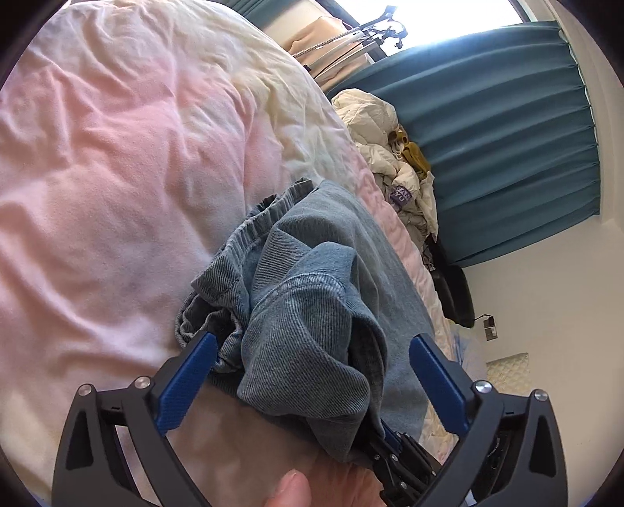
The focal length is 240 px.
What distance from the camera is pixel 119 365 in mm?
83

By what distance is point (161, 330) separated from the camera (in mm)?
112

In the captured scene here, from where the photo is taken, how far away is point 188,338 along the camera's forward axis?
4.61 inches

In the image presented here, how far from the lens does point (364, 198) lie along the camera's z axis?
1.467 ft

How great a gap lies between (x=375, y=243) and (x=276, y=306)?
0.629 feet

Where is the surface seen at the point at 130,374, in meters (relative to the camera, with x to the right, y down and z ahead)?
(-0.092, 0.055, 0.086)

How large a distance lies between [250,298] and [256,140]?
18.4 centimetres

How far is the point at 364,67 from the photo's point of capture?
3.142 feet

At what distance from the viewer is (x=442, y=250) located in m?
1.749

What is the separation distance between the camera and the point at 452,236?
1.662 m

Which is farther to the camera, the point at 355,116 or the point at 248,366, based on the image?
the point at 355,116

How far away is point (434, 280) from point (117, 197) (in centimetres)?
126.8

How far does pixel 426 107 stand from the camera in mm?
1054

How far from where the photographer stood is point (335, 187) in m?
0.263

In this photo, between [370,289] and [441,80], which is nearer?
[370,289]

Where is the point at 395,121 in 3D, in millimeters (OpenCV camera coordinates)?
(467, -802, 1085)

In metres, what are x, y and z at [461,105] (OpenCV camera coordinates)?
(0.897, -0.955, 0.964)

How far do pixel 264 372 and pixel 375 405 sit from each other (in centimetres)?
8.4

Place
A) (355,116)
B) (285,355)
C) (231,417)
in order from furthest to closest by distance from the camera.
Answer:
(355,116) > (231,417) > (285,355)

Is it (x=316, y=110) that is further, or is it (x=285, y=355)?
(x=316, y=110)

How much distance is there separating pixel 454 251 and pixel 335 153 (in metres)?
1.809

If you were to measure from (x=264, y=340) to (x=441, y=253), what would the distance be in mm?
1976

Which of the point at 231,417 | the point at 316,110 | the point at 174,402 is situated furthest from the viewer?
the point at 316,110
